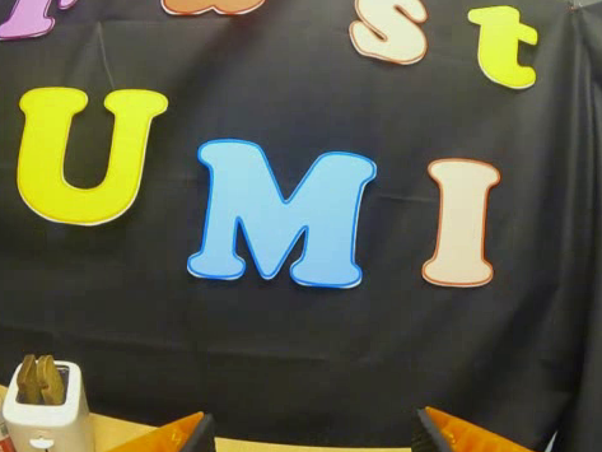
1. Guess how far the surface at (237, 273) is from the lens. (Unit: centimeters) Answer in JSON.
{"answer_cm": 80.8}
2. Depth to the surface at (140, 22), please. (Unit: centimeters) Answer in JSON.
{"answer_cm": 76.4}
3. please estimate depth for the surface at (549, 237)
(Unit: centimeters) Answer in JSON.
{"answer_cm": 88.5}
4. camera to the surface at (210, 204) distance pls
(Unit: centimeters) Answer in JSON.
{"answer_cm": 79.7}
